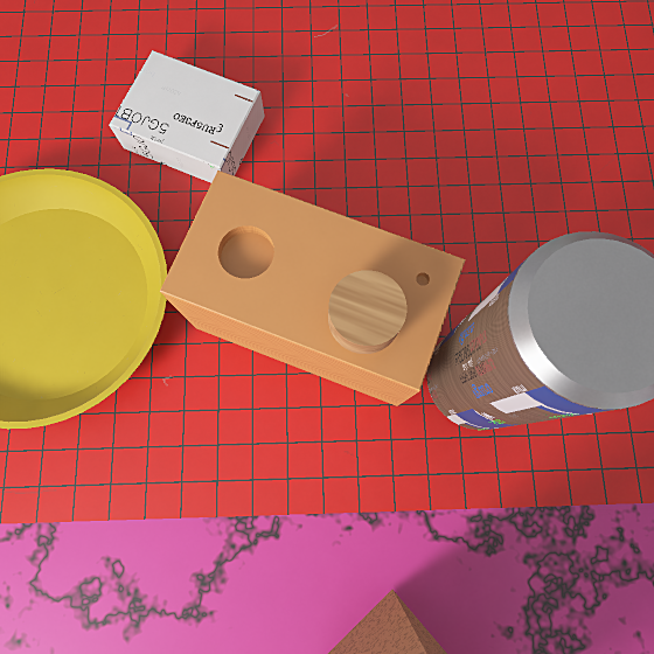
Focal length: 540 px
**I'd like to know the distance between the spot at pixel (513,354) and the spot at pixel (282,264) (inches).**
4.1

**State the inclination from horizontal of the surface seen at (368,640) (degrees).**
90

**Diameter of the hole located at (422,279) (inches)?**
0.2

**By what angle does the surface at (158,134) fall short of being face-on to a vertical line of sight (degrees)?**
1

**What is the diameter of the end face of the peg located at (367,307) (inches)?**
1.2

